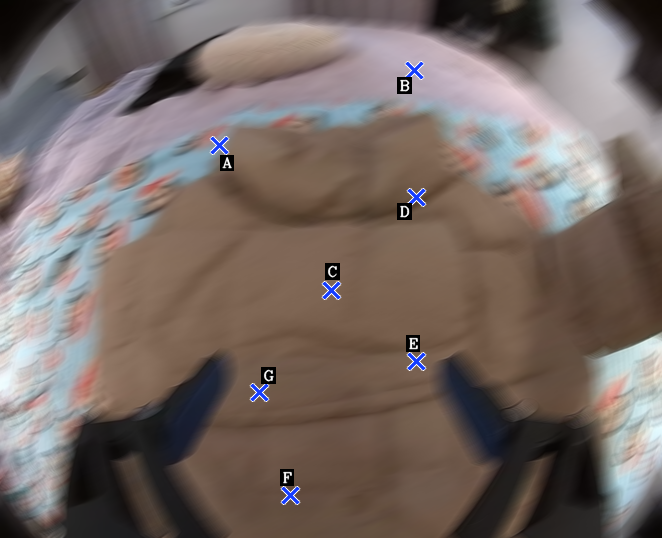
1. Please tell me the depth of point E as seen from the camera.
17.5 centimetres
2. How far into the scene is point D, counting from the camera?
21.7 centimetres
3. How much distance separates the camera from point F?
13.1 centimetres
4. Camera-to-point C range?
18.5 centimetres
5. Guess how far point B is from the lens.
41.0 centimetres
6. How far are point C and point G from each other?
9.1 centimetres
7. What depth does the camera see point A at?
29.3 centimetres
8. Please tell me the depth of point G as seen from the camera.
16.5 centimetres
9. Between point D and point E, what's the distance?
14.3 centimetres
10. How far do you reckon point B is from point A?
46.6 centimetres
